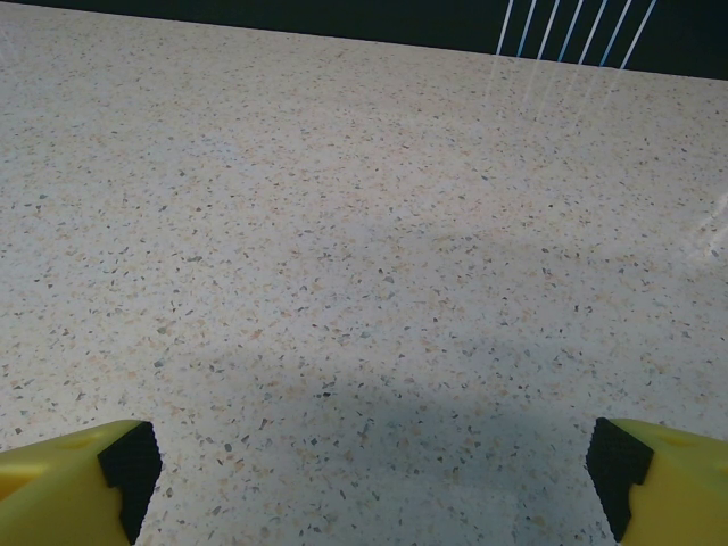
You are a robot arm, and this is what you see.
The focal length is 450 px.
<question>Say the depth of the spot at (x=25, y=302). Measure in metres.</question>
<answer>0.210 m.</answer>
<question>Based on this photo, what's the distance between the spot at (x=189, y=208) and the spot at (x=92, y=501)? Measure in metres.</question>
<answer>0.206 m.</answer>
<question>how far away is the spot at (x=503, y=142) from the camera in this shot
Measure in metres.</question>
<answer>0.311 m.</answer>
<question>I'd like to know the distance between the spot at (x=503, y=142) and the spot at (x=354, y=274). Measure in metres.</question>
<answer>0.161 m.</answer>
